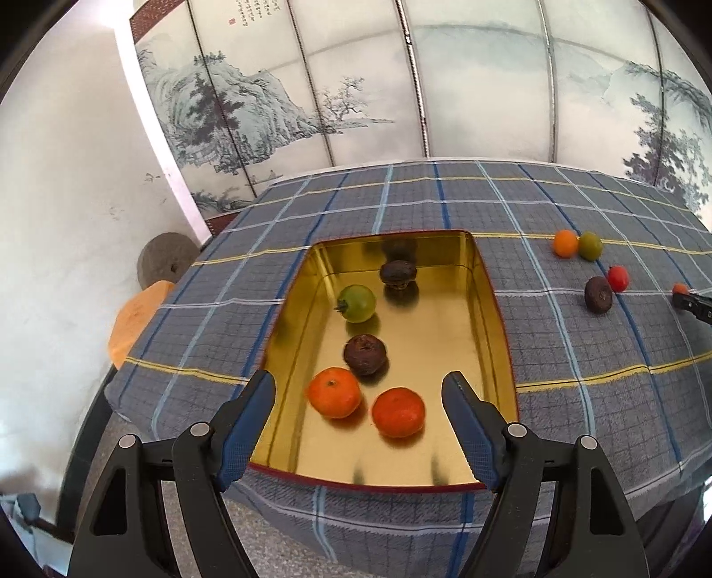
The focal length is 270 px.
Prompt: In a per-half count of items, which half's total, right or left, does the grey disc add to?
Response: left

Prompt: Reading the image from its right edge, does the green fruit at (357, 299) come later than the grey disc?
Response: no

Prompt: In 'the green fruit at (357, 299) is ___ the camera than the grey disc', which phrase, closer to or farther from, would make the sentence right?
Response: closer to

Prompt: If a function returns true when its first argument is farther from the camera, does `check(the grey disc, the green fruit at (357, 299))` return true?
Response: yes

